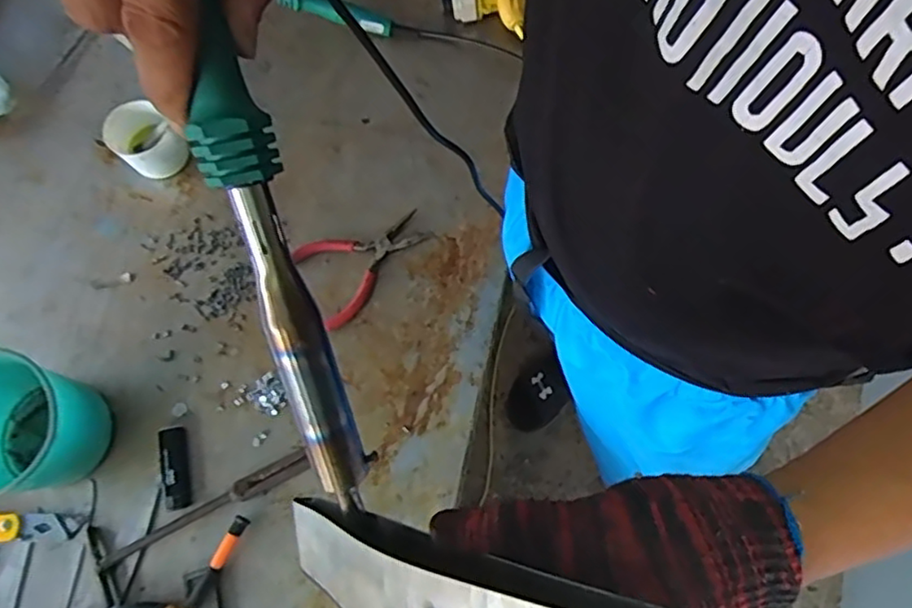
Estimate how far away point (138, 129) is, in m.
0.67
